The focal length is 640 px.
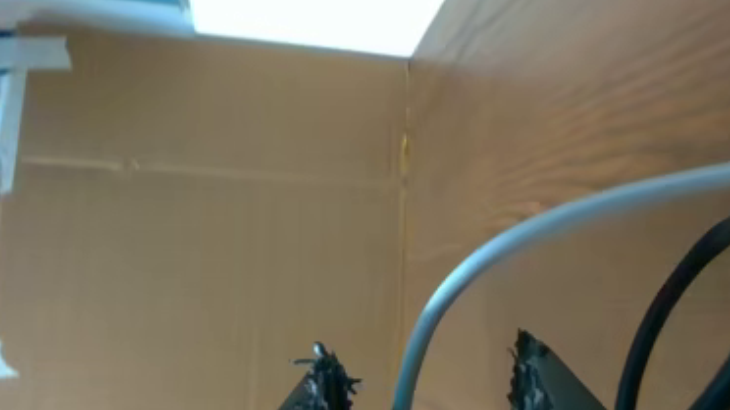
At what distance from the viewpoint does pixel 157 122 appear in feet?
3.299

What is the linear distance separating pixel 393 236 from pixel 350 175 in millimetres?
119

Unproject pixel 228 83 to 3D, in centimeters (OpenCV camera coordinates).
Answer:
(-21.7, -19.7, 103.6)

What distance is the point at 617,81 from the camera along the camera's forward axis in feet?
1.340

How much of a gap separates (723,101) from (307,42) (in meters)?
0.825

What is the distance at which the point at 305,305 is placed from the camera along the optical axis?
96.8 centimetres

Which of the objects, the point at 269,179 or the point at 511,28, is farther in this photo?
the point at 269,179

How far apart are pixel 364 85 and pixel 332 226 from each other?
247 millimetres

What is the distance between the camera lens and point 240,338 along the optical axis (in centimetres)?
94.8

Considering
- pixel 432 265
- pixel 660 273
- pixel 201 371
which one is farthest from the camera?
pixel 201 371

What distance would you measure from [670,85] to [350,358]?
2.314 ft

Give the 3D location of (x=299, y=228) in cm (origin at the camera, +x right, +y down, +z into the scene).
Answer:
(-9.8, 3.5, 99.2)

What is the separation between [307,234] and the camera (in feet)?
3.254

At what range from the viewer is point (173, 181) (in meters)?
0.987

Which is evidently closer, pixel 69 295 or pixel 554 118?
pixel 554 118

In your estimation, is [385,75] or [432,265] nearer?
[432,265]

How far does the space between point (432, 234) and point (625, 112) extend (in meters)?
0.464

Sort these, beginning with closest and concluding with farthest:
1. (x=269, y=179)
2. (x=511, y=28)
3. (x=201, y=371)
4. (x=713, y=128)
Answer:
(x=713, y=128) < (x=511, y=28) < (x=201, y=371) < (x=269, y=179)

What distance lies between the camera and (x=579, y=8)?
18.26 inches

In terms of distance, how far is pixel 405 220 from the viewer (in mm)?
1007

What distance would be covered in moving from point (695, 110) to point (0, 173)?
946 mm

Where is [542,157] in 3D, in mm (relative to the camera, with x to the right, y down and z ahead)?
(148, -39, 518)

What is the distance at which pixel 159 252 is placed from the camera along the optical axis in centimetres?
96.1
